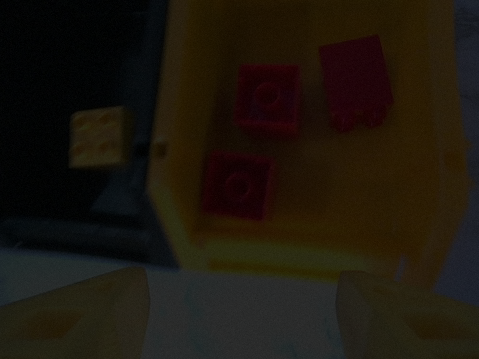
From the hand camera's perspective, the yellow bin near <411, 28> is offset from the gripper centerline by 1.9 inches up.
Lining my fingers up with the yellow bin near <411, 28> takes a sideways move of 3.1 inches right.
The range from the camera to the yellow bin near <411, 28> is 7.0 inches.
